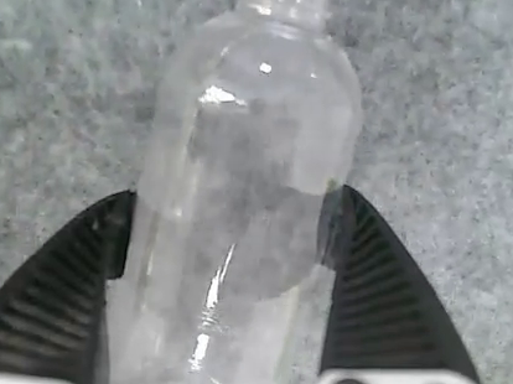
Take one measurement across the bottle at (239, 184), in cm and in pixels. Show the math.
True size ≈ 4.3 cm
Opposite edges: (146, 162), (320, 204)
Size in the image = √((320 - 146)² + (204 - 162)²) = 179 px
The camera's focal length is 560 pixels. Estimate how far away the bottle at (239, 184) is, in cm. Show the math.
Depth = focal length · true size / size in the image = 560 · 4.3 / 179 = 13.5 cm
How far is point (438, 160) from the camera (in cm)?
15.4
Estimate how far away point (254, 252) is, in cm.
13.4
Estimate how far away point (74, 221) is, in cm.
11.0
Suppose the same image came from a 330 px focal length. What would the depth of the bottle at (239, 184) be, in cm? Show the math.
Depth = focal length · true size / size in the image = 330 · 4.3 / 179 = 7.9 cm
